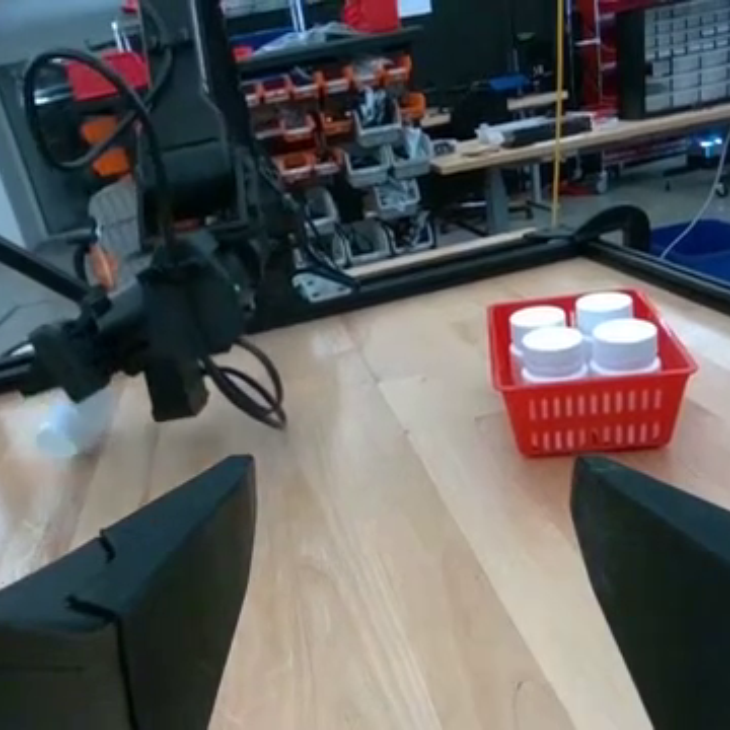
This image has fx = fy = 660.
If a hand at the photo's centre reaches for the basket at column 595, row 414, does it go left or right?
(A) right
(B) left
(A)

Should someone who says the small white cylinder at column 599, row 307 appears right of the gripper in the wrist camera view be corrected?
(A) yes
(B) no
(B)

